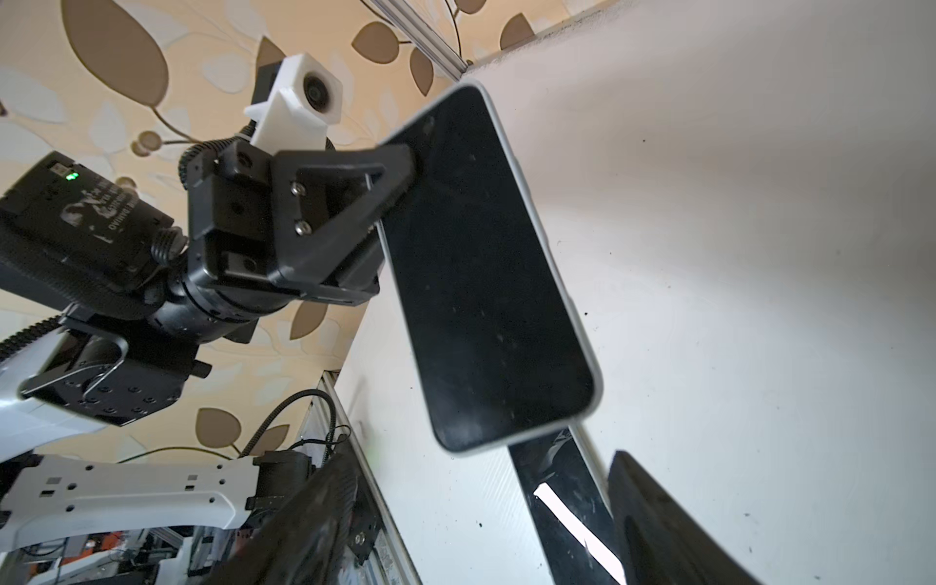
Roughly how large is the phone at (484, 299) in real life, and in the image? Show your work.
True size ≈ 14.7 cm
Edges: (426, 108), (527, 438)
Apparent size = √((527 − 426)² + (438 − 108)²) = 345 px
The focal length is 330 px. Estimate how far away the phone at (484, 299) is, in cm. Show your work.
Depth = focal length × true size ÷ apparent size = 330 × 14.7 ÷ 345 = 14.1 cm
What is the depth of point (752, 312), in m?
0.227
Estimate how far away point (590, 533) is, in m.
0.252
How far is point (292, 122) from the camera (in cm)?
20.4
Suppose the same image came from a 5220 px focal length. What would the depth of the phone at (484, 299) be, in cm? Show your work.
Depth = focal length × true size ÷ apparent size = 5220 × 14.7 ÷ 345 = 222.4 cm
